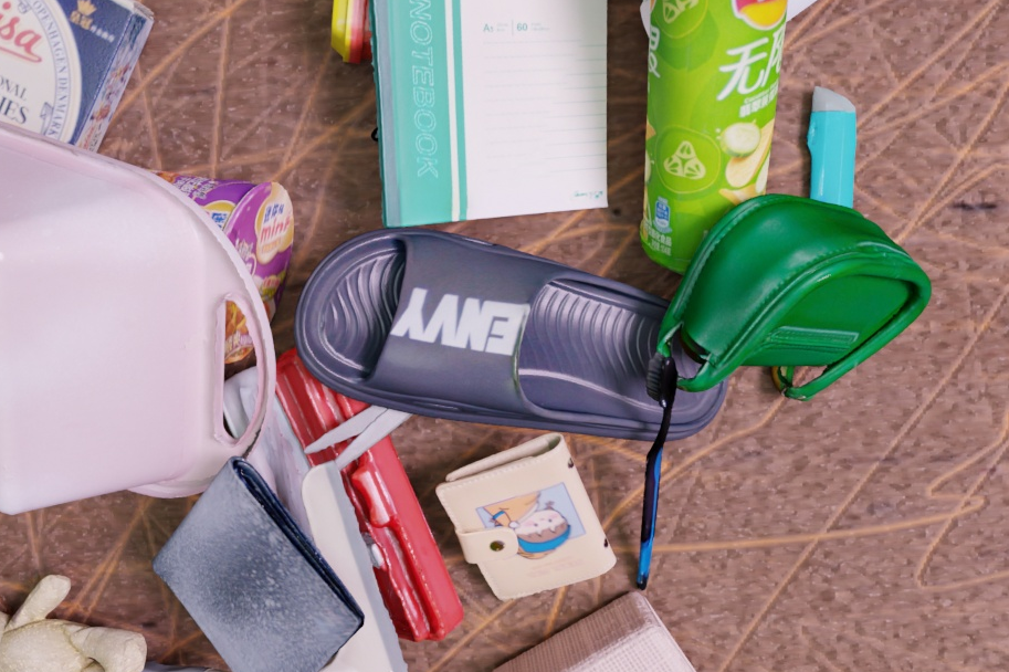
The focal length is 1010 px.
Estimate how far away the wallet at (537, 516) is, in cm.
62.7
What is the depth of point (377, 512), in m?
0.582
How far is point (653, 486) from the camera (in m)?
0.596
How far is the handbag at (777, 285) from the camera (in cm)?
56.7
